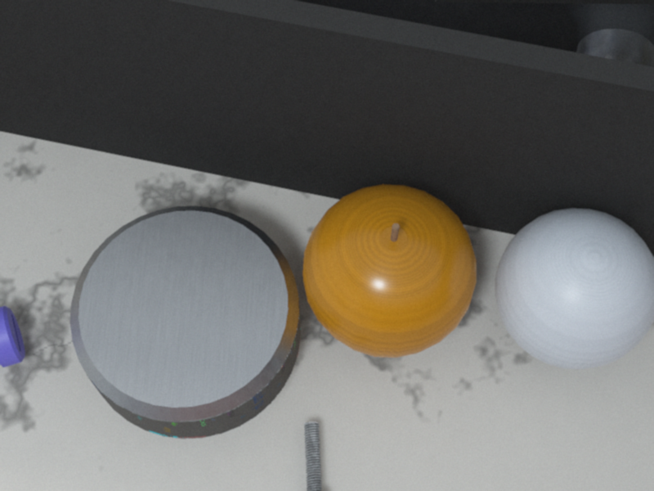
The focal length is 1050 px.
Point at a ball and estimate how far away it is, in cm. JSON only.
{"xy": [576, 288], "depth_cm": 36.5}
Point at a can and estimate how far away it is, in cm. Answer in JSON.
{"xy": [187, 321], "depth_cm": 38.4}
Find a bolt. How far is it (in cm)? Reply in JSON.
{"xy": [312, 456], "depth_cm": 39.3}
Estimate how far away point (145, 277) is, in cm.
39.1
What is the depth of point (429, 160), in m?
0.40
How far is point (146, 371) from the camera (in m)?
0.38
